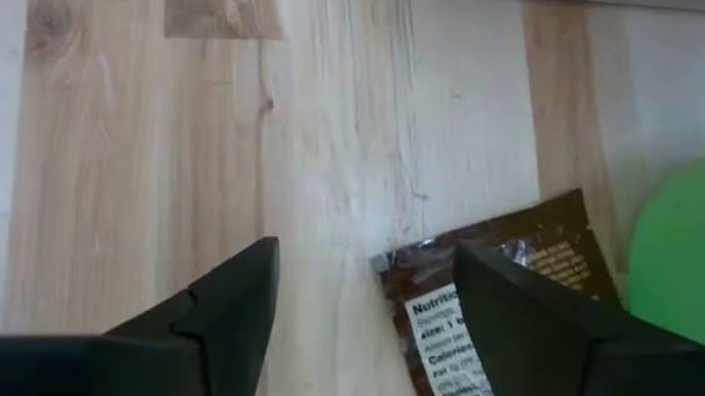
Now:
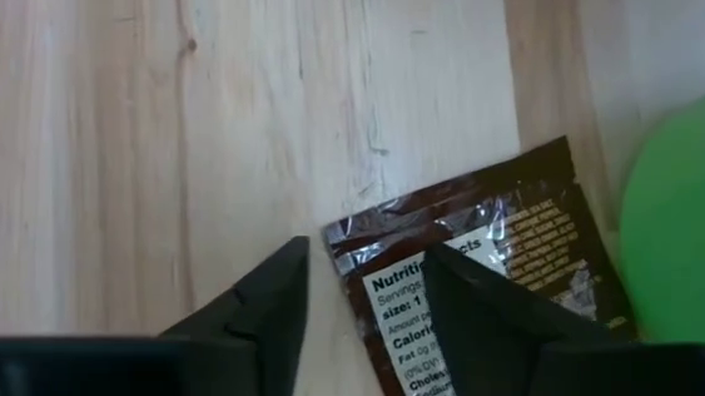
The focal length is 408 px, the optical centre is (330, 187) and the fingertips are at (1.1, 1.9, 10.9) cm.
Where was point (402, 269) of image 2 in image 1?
[437, 296]
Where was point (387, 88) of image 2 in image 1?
[428, 144]
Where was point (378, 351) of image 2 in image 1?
[416, 366]
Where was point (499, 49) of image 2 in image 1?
[523, 112]
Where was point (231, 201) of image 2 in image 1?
[297, 232]
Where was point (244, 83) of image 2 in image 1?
[311, 136]
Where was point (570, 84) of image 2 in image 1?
[584, 144]
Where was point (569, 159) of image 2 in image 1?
[583, 208]
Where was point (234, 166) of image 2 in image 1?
[301, 204]
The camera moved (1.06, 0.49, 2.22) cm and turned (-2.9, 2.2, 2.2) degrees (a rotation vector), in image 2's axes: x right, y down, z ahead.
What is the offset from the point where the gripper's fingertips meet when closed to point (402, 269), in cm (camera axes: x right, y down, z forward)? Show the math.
In image 1: (437, 296)
Lens distortion: small
Without the rotation = (437, 296) rotated by (2.9, -2.2, -2.2) degrees = (423, 269)
Parallax in x = 423 - 402 = 21 px
Pixels from centre = 423 - 330 = 93 px
Depth = (focal length * move right - pixels from centre * move ahead) / parallax = (408 * 1.06 - 93 * 2.22) / 21 = (432.48 - 206.46) / 21 = 226.02 / 21 = 10.8 cm
Right of the camera = (x - centre x) * depth / focal length = (402 - 330) * 10.8 / 408 = 1.9 cm
Down from the camera = (y - centre y) * depth / focal length = (269 - 187) * 10.8 / 408 = 2.2 cm
Offset = (right, down, depth) - fingertips = (1.9, 2.2, 10.8) - (1.1, 1.9, 10.9) = (0.8, 0.3, -0.1) cm
Would the fingertips close on that exact spot? yes
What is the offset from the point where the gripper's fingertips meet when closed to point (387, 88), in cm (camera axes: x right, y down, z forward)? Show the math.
In image 1: (428, 144)
Lens distortion: small
Without the rotation = (428, 144) rotated by (2.9, -2.2, -2.2) degrees = (410, 120)
Parallax in y = 120 - 88 = 32 px
Pixels from centre = 120 - 187 = -67 px
Depth = (focal length * move down - pixels from centre * move ahead) / parallax = (408 * 0.49 - (-67) * 2.22) / 32 = (199.92 - (-148.74)) / 32 = 348.66 / 32 = 10.9 cm
Right of the camera = (x - centre x) * depth / focal length = (387 - 330) * 10.9 / 408 = 1.5 cm
Down from the camera = (y - centre y) * depth / focal length = (88 - 187) * 10.9 / 408 = -2.6 cm
Offset = (right, down, depth) - fingertips = (1.5, -2.6, 10.9) - (1.1, 1.9, 10.9) = (0.4, -4.5, 0.0) cm
Would the fingertips close on that exact spot? no
